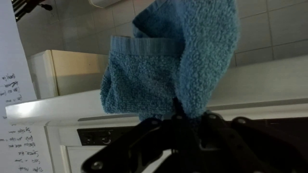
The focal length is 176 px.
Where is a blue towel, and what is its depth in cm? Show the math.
Location: (154, 77)
Edges: (108, 60), (230, 60)
Size in pixels = 230 - 108 = 122 px
Real size ~ 10.0 cm
Distance = focal length * real size / size in pixels = 176 * 10.0 / 122 = 14.4 cm
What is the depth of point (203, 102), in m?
0.12
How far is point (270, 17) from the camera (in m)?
0.58
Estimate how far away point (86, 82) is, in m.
0.66
